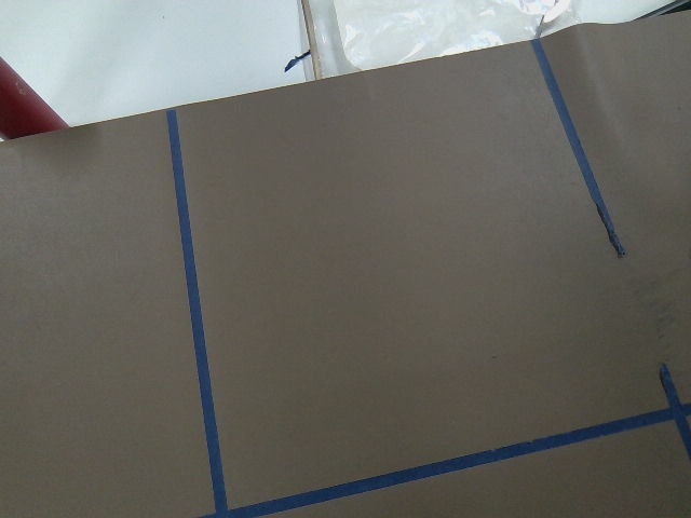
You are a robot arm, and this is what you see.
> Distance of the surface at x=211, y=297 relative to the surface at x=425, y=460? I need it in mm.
The distance is about 242 mm.
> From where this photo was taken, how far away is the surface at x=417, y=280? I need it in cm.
I'd say 47.4 cm.
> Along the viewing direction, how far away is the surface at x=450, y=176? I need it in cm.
It's 50.4 cm away.
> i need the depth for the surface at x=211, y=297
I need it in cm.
The surface at x=211, y=297 sits about 47.2 cm away.
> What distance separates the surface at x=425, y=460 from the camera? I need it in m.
Approximately 0.428 m.
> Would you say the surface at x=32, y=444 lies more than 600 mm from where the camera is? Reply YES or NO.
NO
